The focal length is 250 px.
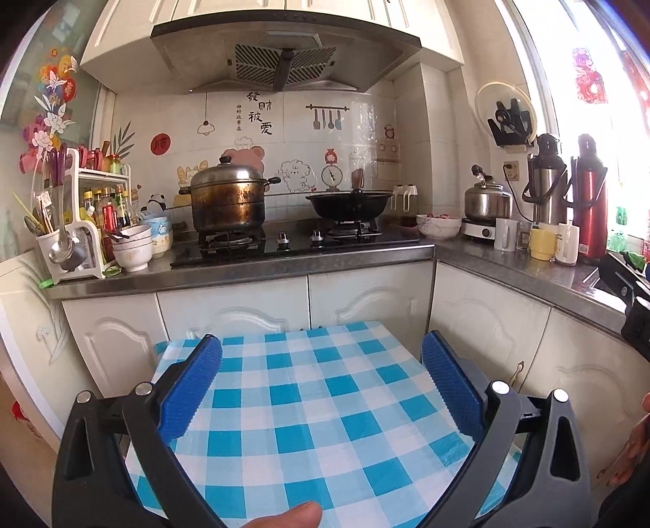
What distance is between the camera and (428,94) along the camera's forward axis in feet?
2.832

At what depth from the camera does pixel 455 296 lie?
2.156ft

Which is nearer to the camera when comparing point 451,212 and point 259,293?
point 259,293

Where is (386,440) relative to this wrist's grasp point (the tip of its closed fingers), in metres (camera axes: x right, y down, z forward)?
(0.103, 0.243, 0.184)

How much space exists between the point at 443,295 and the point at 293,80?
1049mm

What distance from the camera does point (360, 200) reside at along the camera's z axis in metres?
0.777

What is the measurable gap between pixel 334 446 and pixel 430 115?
120.6cm

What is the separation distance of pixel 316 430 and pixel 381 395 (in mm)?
145

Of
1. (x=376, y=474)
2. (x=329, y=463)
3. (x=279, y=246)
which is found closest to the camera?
(x=376, y=474)

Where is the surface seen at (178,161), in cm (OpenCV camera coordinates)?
(-64.0, -46.2, 91.3)

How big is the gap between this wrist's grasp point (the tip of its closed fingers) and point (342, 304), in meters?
0.572

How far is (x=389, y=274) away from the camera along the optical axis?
0.711 metres

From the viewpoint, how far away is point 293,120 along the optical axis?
1003 millimetres

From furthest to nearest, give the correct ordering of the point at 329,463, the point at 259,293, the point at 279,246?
the point at 279,246 → the point at 259,293 → the point at 329,463

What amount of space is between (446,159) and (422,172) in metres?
0.136

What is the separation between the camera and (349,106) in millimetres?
1047

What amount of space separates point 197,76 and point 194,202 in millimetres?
607

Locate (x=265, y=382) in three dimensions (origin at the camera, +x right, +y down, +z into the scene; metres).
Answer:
(-0.114, 0.239, 0.457)

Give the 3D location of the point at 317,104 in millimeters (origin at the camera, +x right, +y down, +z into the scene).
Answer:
(-21, -765, 1007)

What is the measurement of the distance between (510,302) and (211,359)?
2.027ft

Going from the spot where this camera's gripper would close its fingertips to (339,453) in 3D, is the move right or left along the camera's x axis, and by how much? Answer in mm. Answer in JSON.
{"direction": "right", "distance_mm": 28}

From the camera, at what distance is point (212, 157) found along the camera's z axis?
954mm

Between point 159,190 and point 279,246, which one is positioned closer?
point 279,246

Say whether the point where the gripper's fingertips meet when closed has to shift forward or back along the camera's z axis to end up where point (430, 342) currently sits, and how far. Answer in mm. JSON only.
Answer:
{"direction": "back", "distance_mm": 28}

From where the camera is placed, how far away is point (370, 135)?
1112mm

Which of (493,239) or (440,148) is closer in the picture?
(493,239)

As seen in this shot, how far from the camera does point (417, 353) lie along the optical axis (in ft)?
2.731
